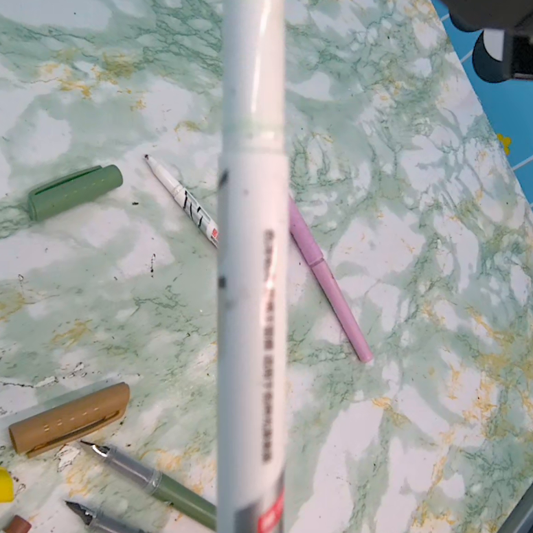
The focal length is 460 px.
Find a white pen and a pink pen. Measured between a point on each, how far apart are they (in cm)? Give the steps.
White pen: pixel (255, 167), depth: about 6.7 cm
Pink pen: pixel (301, 233), depth: about 34.8 cm
Difference in the image plane: about 4.9 cm
Depth difference = 34.8 - 6.7 = 28.1 cm
Total distance = sqrt(difference in the image plane^2 + depth difference^2) = sqrt(4.9^2 + 28.1^2) = 28.5 cm
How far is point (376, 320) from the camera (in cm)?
37.7
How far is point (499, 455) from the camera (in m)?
0.410
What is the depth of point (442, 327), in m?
0.422
